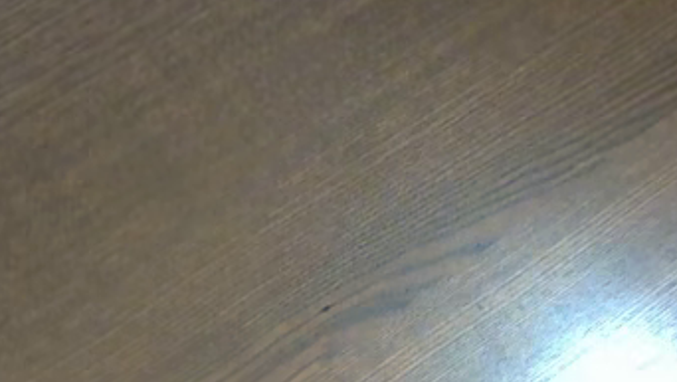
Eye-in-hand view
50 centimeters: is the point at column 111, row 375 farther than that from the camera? no
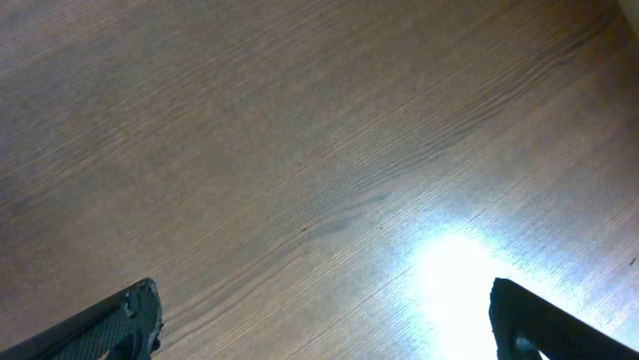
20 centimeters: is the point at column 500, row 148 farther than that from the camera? yes
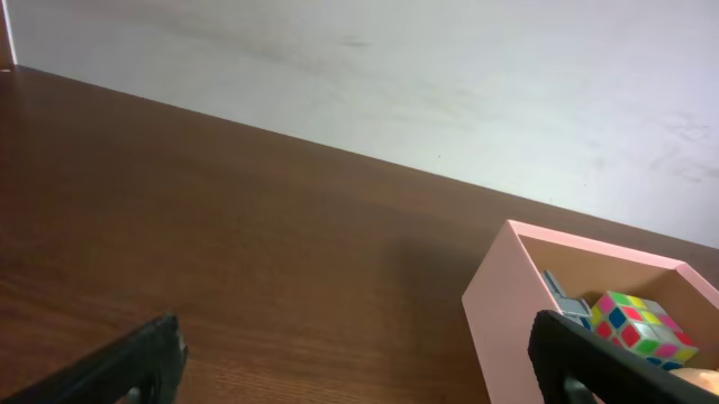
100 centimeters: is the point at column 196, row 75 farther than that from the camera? no
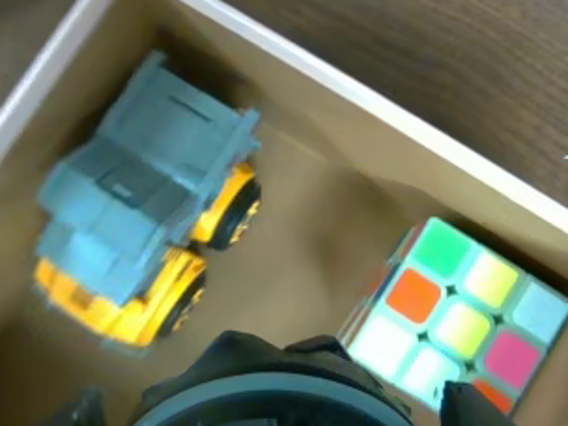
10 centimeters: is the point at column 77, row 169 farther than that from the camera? yes
